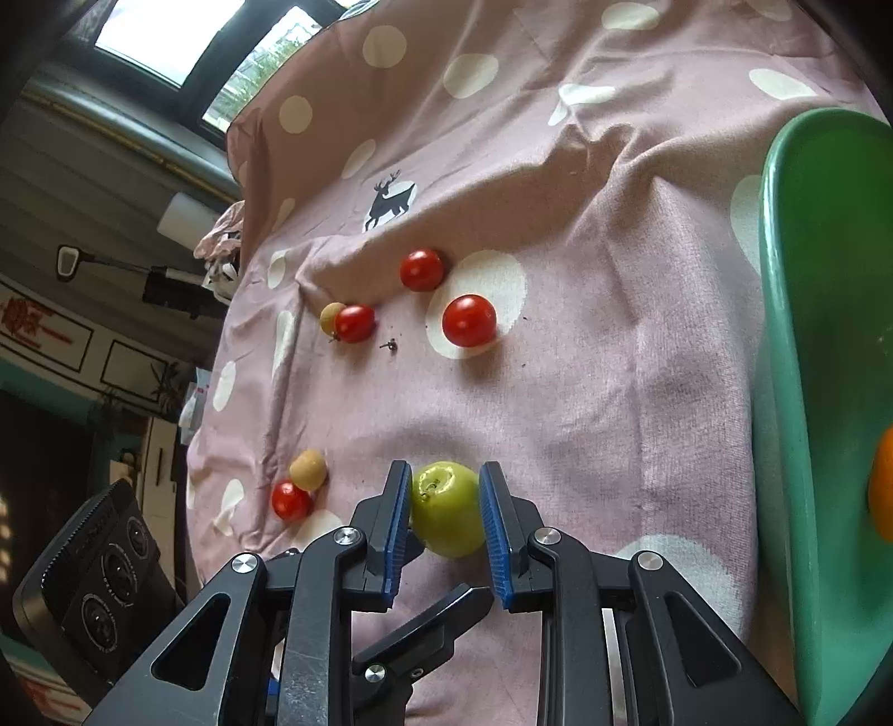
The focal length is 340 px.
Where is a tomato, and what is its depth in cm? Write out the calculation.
Position in the image: (469, 319)
Edges: (442, 320), (496, 320)
Size in the image = 496 - 442 = 54 px
Actual size ≈ 2.8 cm
Depth = focal length * actual size / size in the image = 340 * 2.8 / 54 = 17.6 cm
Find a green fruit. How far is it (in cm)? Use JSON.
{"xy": [447, 522], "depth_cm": 11.9}
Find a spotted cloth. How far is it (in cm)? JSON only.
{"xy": [578, 152], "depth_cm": 14.4}
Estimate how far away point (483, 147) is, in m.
0.24
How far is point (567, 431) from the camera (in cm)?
13.5
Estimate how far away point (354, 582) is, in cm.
6.8
